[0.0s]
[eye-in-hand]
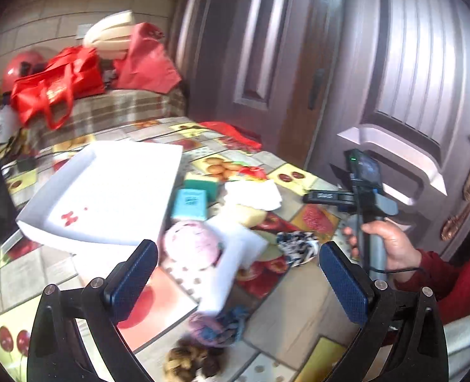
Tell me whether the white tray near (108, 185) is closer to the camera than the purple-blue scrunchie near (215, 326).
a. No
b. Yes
a.

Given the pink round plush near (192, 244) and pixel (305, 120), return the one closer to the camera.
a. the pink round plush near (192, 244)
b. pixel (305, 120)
a.

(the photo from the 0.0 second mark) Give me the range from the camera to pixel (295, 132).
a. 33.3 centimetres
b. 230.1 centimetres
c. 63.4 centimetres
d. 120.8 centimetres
c.

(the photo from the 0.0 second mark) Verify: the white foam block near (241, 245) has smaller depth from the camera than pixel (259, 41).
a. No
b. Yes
b.

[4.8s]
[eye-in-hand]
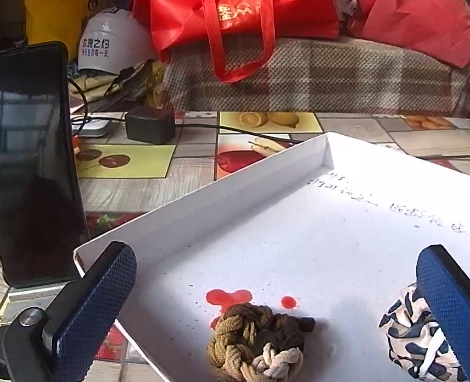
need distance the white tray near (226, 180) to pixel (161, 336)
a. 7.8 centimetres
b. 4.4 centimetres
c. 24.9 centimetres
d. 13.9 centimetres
d.

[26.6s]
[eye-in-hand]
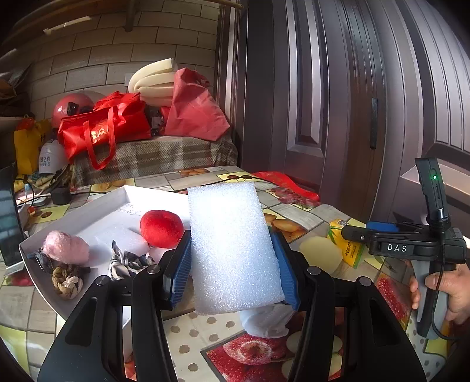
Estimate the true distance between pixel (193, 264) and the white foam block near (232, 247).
2.5 centimetres.

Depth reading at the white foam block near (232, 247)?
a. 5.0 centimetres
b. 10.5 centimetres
b.

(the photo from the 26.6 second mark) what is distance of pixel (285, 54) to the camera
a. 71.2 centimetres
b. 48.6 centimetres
a.

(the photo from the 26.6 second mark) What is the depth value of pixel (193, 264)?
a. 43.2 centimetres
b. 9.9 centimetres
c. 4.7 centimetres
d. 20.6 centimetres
b.

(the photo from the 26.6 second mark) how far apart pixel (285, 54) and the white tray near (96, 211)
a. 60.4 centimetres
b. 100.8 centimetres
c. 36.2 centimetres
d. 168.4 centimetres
b.

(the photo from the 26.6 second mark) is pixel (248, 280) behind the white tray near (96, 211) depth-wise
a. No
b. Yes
a.

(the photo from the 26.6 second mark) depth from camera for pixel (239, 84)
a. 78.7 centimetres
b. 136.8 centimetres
a.

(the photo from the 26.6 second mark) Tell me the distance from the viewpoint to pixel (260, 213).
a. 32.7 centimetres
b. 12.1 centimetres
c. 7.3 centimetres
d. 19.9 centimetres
b.

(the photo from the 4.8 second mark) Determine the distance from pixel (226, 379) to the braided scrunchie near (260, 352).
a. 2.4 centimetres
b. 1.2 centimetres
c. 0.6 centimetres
a.

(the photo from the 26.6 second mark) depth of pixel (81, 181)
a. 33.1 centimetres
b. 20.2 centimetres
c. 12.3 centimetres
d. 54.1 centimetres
d.

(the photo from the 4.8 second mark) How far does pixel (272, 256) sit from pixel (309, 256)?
2.8 centimetres.

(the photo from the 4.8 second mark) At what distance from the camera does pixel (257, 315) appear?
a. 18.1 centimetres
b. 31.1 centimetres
a.

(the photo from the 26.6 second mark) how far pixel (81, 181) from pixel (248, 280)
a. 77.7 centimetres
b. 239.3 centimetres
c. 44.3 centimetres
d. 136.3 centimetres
a.

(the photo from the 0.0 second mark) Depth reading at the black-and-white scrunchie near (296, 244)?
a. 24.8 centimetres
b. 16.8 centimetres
a.

